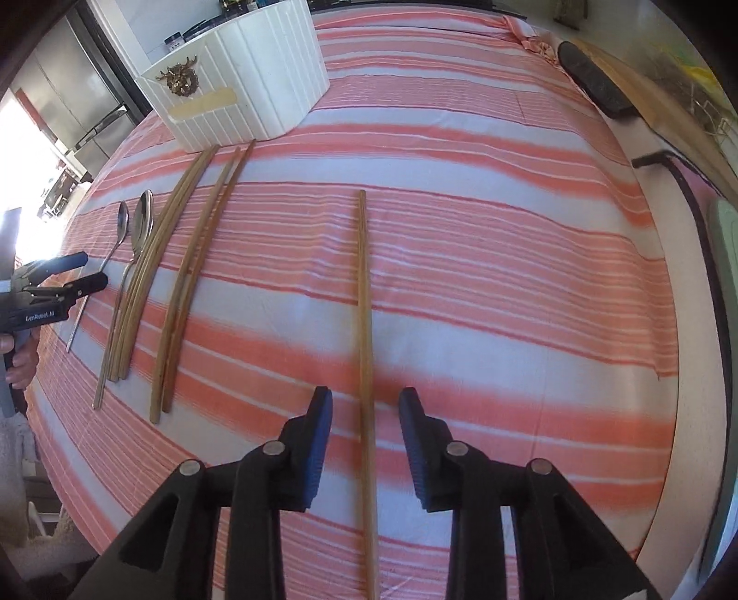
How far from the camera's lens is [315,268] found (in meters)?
0.152

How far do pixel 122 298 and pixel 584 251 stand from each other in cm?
34.0

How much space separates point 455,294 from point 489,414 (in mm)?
61

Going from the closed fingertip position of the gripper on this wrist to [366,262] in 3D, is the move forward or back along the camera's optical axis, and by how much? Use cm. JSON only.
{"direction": "forward", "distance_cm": 1.9}

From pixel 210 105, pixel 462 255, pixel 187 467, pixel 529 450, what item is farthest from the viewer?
pixel 210 105

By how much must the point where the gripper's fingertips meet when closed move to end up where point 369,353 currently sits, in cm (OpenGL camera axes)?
(0.1, 2.0, -0.4)

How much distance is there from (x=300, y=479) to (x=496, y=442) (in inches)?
3.49

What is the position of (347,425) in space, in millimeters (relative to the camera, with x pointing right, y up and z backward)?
(-8, -49, -123)

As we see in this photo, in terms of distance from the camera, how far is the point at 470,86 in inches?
7.77

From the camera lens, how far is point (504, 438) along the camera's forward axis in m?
0.110

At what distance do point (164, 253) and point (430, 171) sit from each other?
205 millimetres

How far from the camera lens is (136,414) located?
0.137m

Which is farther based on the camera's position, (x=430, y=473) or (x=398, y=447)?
(x=398, y=447)

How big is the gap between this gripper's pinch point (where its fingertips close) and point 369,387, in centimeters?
0.6

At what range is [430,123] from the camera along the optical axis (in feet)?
0.592

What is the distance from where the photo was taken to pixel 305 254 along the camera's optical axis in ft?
0.512

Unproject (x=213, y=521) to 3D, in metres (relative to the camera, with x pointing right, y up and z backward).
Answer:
(-0.044, -0.059, -0.058)

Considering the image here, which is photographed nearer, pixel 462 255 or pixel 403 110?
pixel 462 255

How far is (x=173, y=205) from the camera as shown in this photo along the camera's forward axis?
0.629ft

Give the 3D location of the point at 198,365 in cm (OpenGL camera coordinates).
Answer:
(-9.7, -2.7, -14.3)

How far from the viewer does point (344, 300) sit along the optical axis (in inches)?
5.64

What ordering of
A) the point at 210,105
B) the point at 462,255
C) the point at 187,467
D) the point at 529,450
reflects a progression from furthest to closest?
the point at 210,105
the point at 462,255
the point at 529,450
the point at 187,467

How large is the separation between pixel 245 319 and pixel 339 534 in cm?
12.3

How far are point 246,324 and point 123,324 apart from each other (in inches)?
4.84

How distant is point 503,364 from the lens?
0.396ft

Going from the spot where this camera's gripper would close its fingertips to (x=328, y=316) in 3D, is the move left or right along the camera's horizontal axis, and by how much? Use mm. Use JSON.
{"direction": "left", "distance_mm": 19}
